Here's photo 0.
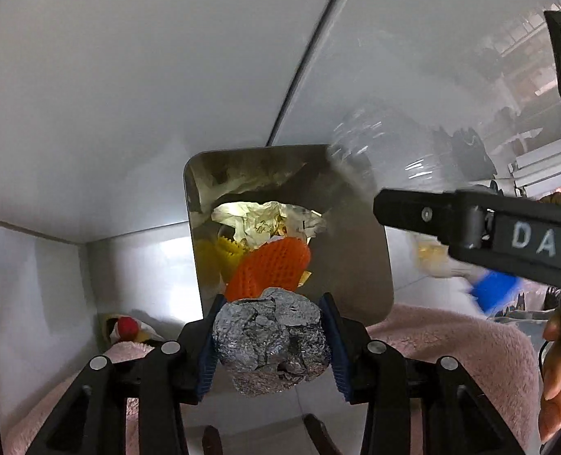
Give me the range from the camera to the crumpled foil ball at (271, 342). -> 8.5 cm
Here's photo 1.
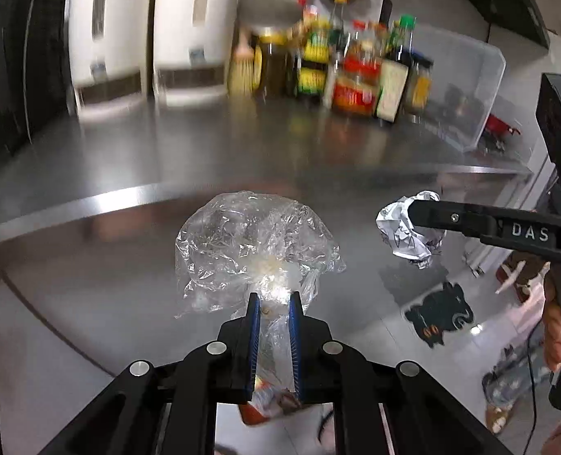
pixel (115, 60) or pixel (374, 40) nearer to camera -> pixel (115, 60)
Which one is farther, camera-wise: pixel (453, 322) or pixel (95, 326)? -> pixel (453, 322)
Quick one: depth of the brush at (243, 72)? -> 44.6 cm
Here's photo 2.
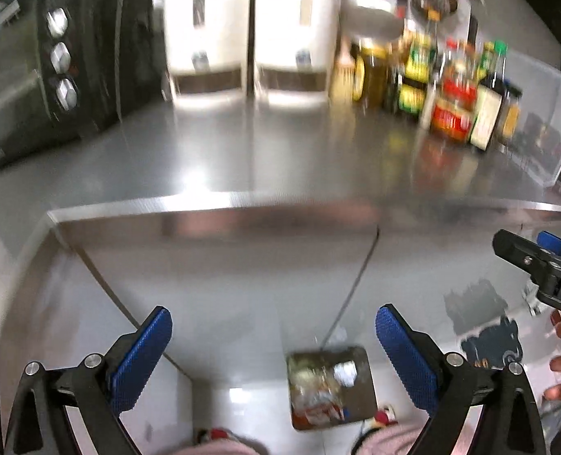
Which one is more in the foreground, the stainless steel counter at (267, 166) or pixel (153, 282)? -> the stainless steel counter at (267, 166)
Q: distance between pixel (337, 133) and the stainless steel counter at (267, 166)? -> 14.1 cm
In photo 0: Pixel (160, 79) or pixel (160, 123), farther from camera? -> pixel (160, 123)
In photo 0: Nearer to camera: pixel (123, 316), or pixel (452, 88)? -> pixel (452, 88)
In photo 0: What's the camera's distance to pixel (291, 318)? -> 9.2 cm
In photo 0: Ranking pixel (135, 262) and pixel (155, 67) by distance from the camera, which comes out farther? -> pixel (135, 262)
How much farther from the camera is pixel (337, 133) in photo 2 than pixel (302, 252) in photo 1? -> 19.5 cm
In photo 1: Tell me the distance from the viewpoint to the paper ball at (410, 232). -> 17.1 cm
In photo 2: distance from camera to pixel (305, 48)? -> 34.7 cm
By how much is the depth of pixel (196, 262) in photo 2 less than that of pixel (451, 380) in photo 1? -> 51.9 cm
